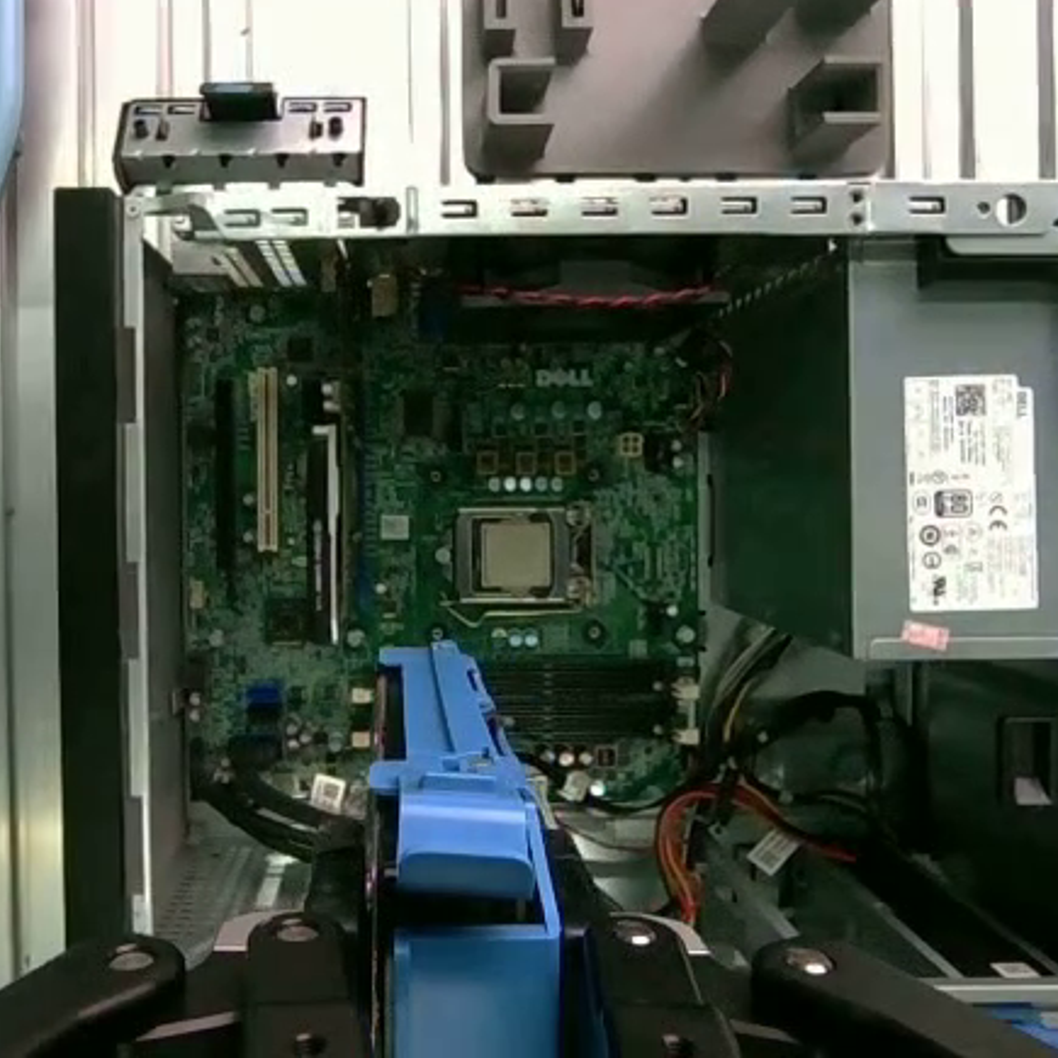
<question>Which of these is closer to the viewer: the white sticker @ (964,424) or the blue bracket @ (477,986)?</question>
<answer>The blue bracket.</answer>
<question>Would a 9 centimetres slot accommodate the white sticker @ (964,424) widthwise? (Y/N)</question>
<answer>Y.</answer>
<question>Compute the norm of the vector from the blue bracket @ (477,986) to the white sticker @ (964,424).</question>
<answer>27.8 centimetres.</answer>
